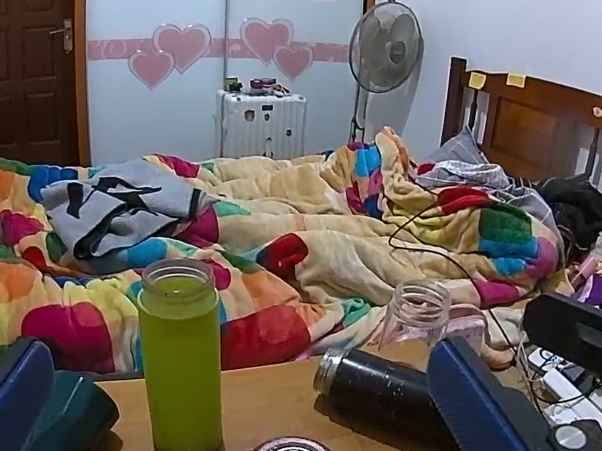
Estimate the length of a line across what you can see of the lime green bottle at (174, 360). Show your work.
Real size ~ 5.9 cm
Endpoints: (142, 362), (219, 358)
Size in pixels = sqrt((219 - 142)**2 + (362 - 358)**2) = 77 px
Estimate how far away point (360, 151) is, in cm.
120.1
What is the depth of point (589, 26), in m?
1.029
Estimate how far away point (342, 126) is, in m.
2.463
